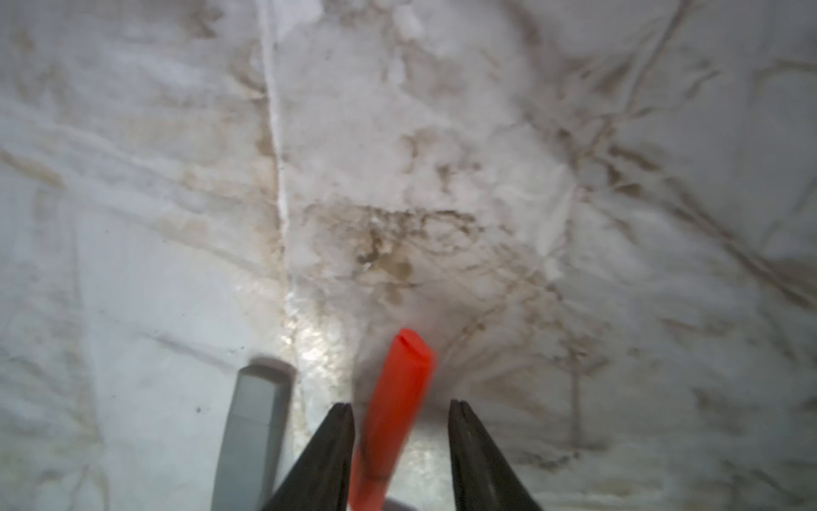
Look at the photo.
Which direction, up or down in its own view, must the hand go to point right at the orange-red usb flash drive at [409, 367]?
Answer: I'd say up.
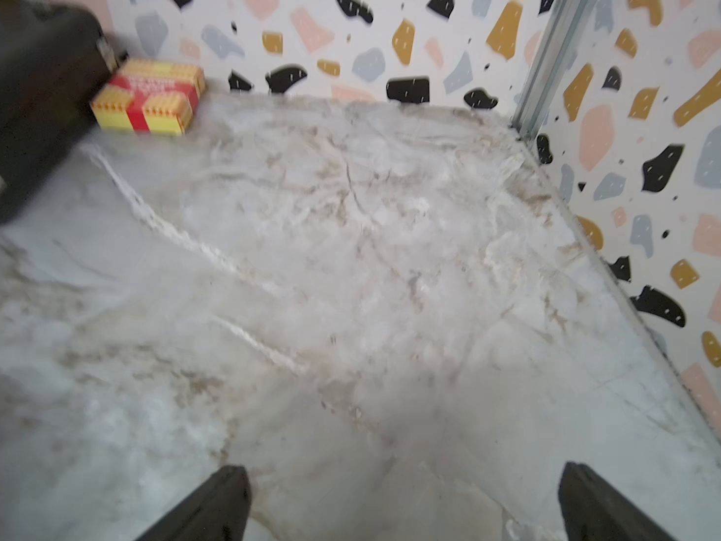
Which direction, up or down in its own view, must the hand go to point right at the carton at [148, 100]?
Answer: I'd say up.
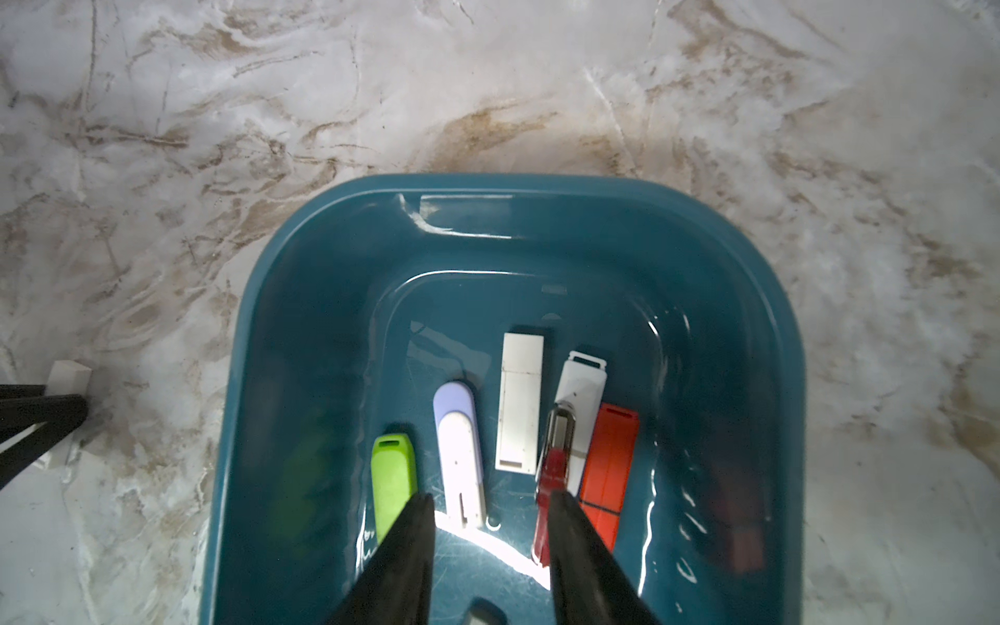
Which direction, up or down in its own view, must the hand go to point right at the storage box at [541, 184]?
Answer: I'd say up.
